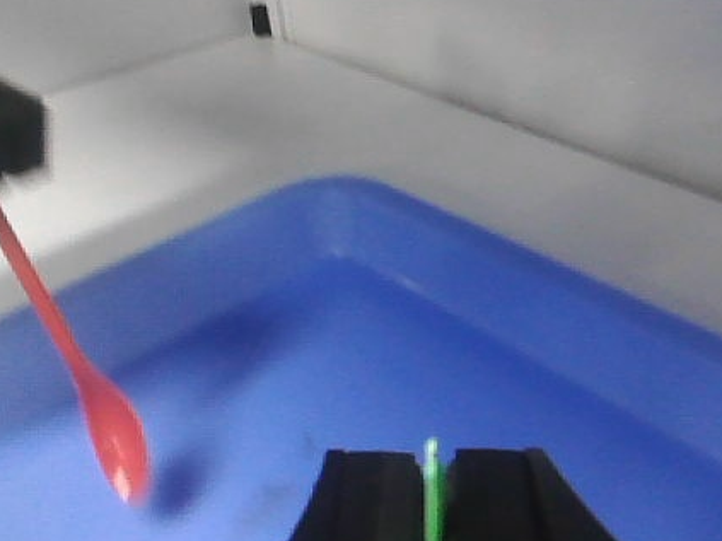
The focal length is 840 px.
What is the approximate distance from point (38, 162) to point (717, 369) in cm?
20.6

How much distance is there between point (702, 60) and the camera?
39.0 centimetres

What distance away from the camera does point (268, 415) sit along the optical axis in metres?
0.30

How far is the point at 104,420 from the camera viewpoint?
259 millimetres

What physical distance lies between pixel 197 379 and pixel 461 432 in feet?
0.34

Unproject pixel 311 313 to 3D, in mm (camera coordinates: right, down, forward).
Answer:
(-20, 18, 346)

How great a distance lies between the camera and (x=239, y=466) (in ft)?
0.92

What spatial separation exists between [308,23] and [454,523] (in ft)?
1.86

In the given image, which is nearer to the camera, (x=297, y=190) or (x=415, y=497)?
(x=415, y=497)

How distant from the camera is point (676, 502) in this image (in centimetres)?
24.8

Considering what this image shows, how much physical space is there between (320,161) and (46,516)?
0.849ft

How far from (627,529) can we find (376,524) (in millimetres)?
171

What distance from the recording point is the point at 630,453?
266 mm

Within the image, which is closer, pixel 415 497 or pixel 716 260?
pixel 415 497

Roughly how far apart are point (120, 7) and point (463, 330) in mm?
395

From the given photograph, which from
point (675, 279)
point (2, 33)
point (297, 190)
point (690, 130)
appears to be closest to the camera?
point (675, 279)

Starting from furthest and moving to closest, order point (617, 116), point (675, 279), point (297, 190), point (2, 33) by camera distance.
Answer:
point (2, 33), point (617, 116), point (297, 190), point (675, 279)

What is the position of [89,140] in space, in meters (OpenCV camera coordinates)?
(-0.160, -0.077, 0.522)

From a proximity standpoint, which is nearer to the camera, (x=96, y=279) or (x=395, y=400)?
(x=395, y=400)

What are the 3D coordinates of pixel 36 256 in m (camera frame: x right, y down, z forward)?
(-0.151, -0.006, 0.413)

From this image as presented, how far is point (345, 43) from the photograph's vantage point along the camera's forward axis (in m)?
0.60

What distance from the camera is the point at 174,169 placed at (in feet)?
1.58

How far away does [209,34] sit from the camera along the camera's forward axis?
648 mm
